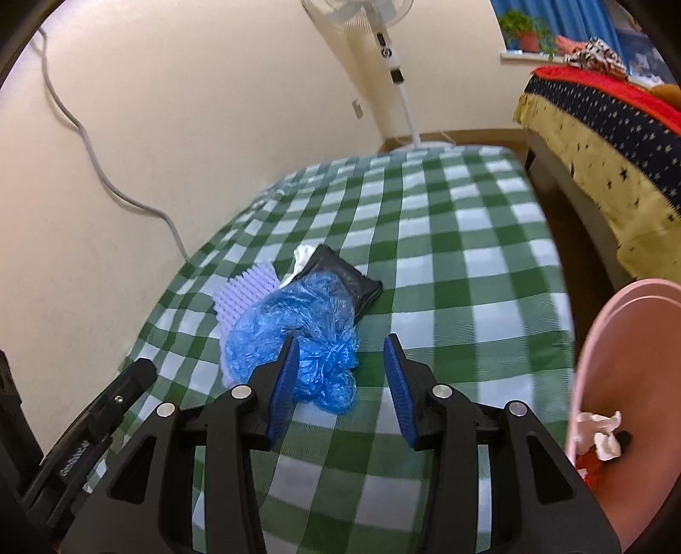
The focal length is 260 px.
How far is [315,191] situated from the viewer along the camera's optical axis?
0.411 metres

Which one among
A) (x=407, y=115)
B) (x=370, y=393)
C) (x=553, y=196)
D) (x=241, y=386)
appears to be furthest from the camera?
(x=407, y=115)

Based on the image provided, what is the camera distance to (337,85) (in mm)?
846

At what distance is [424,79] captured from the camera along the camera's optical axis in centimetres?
97.3

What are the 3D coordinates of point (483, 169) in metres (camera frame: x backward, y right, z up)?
(-0.280, 0.186, 0.142)

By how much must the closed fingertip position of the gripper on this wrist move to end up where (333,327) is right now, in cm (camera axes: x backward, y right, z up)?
(-5.0, -0.6, 0.4)

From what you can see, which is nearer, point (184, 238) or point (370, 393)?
point (370, 393)

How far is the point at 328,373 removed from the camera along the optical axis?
0.163m

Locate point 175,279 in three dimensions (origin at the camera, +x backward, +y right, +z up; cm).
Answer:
(-33.6, -24.6, 0.1)

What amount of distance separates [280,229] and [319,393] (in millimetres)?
261

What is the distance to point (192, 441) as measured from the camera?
6.3 centimetres

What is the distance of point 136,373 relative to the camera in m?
0.122

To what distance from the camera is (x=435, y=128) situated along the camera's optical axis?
116.6 cm

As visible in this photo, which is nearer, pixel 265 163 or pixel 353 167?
pixel 353 167

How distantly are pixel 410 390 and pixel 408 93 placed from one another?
1432 mm

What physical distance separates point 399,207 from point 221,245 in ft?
0.911

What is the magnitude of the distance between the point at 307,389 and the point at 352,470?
6.0 cm

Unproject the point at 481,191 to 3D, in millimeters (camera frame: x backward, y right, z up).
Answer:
(-249, 158, 99)

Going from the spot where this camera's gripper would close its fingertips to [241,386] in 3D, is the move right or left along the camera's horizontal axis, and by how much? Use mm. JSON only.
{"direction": "left", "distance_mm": 34}

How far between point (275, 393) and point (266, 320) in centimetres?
10.4

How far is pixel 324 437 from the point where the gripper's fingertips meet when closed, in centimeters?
6.6

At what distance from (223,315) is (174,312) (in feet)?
0.363

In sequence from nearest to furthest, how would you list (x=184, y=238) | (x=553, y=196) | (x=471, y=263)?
1. (x=471, y=263)
2. (x=184, y=238)
3. (x=553, y=196)

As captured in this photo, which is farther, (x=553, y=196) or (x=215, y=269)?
(x=553, y=196)

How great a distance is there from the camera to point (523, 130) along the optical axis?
3.145ft

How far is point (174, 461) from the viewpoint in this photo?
0.157 feet

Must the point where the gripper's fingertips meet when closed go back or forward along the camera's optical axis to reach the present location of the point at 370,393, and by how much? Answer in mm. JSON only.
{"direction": "forward", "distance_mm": 26}
